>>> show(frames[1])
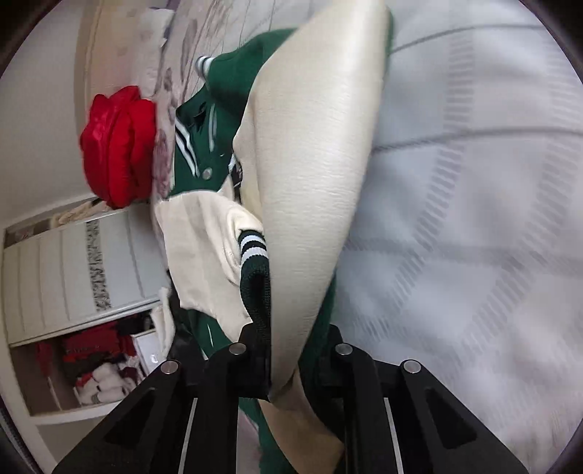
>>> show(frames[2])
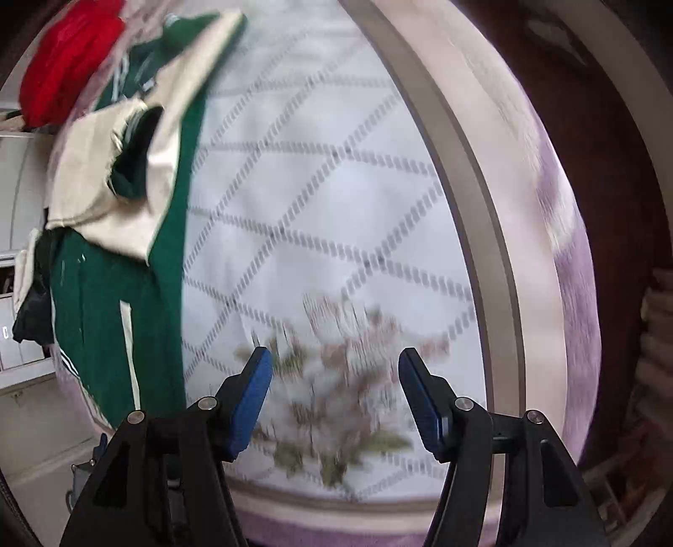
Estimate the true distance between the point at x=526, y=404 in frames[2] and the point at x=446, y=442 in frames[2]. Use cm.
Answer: 13.9 cm
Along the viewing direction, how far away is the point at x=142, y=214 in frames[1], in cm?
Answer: 171.7 cm
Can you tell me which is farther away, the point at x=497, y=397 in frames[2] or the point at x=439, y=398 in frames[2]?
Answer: the point at x=497, y=397 in frames[2]
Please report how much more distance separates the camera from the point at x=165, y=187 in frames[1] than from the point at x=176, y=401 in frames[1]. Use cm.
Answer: 65.3 cm
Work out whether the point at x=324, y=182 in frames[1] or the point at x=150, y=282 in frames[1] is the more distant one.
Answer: the point at x=150, y=282 in frames[1]
